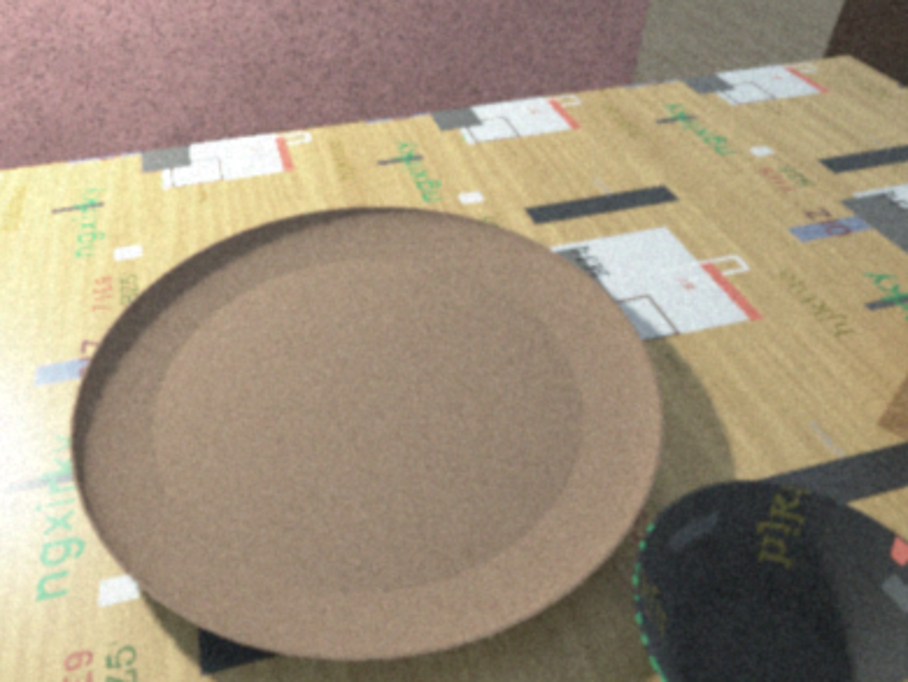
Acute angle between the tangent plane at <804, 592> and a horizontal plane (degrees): 60
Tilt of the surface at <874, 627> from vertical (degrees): 29
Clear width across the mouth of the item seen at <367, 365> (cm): 21.8
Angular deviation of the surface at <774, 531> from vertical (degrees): 29
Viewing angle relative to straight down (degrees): 45
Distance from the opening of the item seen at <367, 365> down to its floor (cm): 1.4
